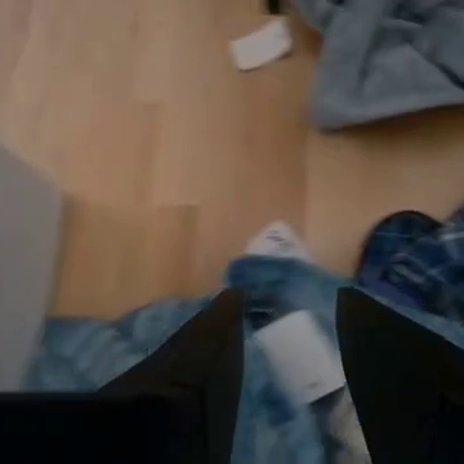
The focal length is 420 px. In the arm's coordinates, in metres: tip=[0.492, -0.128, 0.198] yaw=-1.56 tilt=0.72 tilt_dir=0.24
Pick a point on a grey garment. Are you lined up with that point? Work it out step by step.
Grey garment: at (419, 56)
Going straight down, the gripper lands at: (326, 358)
Offset right in the picture: about 0.075 m
Offset up in the picture: about 0.186 m
Picture right, in the arm's axes = (cos(yaw), sin(yaw)) = (cos(-1.56), sin(-1.56)) = (0.011, -1.000)
Picture up, in the arm's axes = (-sin(yaw), cos(yaw)) = (1.000, 0.011)
Move = offset right * picture right + offset up * picture up = 0.075 * (0.011, -1.000) + 0.186 * (1.000, 0.011) = (0.187, -0.073) m
New position = tip + move = (0.492, -0.128) + (0.187, -0.073) = (0.679, -0.201) m
Distance to move = sqrt(0.187^2 + (-0.073)^2) = 0.201 m
Lined up (within 0.02 m)? 0.201 >= 0.02, so no
